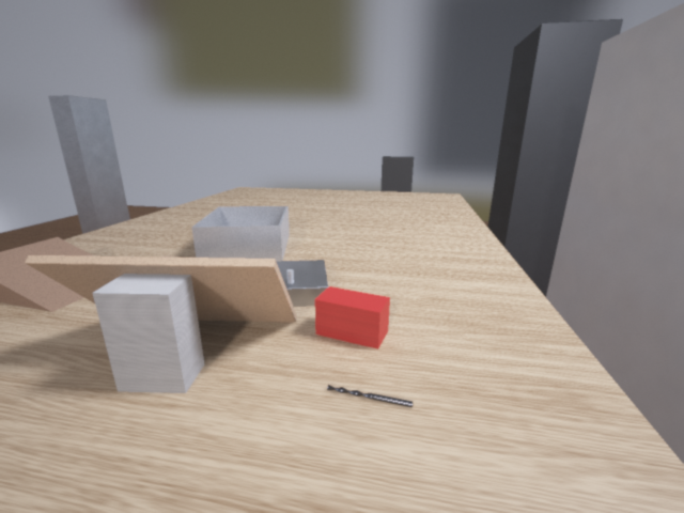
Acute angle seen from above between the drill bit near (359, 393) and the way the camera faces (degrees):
74°
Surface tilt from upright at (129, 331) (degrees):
0°
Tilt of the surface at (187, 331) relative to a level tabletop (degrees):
90°
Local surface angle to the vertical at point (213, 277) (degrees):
42°
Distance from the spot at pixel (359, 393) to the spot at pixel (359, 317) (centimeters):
6.8 centimeters
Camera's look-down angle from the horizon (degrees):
19°
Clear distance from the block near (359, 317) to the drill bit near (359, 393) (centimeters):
5.7 centimeters
